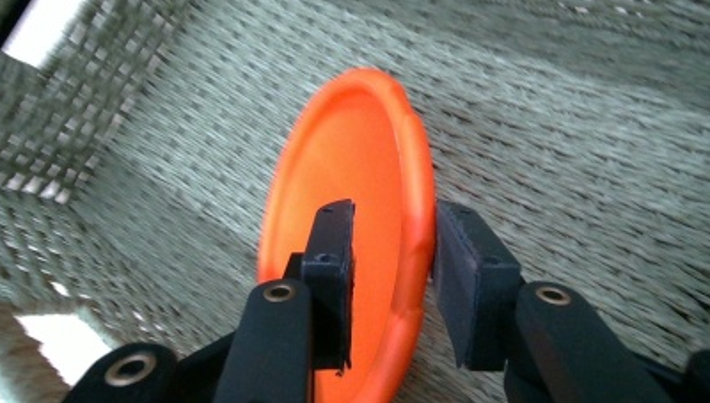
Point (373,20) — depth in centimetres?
24.6 centimeters.
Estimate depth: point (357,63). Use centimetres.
24.3 centimeters.
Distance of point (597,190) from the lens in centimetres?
18.1 centimeters.
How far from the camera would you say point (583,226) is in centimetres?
18.0 centimeters.
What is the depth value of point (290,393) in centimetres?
4.9 centimeters.
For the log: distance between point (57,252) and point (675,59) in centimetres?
34.1 centimeters.
